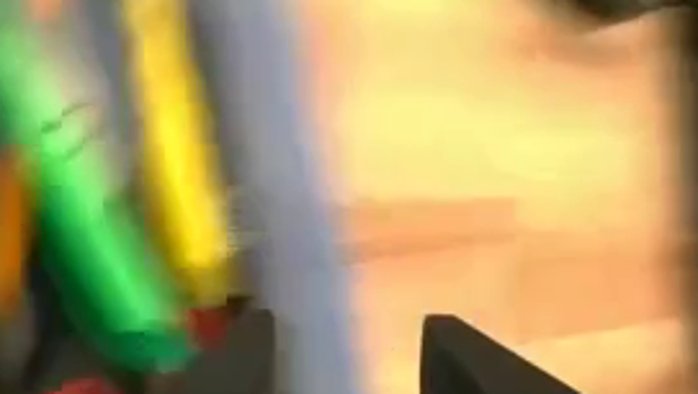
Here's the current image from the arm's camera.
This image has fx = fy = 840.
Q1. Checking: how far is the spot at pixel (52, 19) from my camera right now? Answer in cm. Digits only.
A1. 22

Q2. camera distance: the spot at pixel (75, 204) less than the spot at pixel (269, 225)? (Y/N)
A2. Y

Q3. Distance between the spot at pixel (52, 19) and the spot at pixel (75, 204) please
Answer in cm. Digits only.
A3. 5

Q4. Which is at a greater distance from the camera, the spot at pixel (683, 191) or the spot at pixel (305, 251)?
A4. spot at pixel (683, 191)

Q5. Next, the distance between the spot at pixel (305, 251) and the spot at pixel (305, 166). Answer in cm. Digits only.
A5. 3

